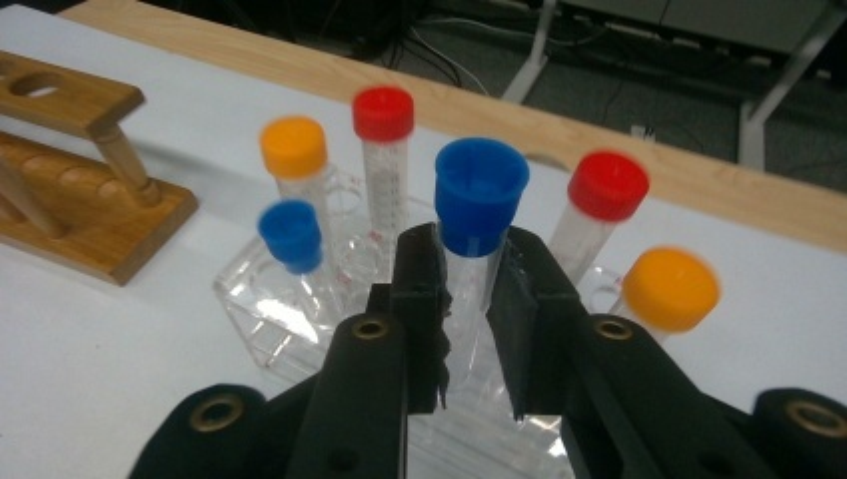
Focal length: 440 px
Prompt: The red cap seen at x=610, y=182 — how wide is it in reality? Answer in a sentence.
Response: The estimated width of the red cap seen at x=610, y=182 is 0.020 m.

Prompt: Please compute the straight-line distance between the red cap seen at x=610, y=182 and the wooden test-tube rack seen at x=92, y=214. Answer in a sentence.
Response: The distance from the red cap seen at x=610, y=182 to the wooden test-tube rack seen at x=92, y=214 is 0.277 m.

